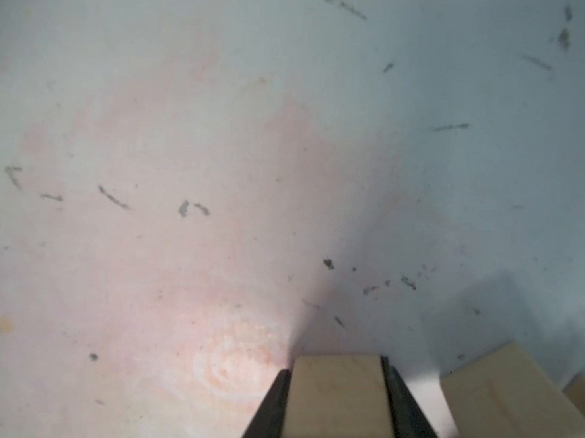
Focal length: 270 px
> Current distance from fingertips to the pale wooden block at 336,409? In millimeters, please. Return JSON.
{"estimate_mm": 20}
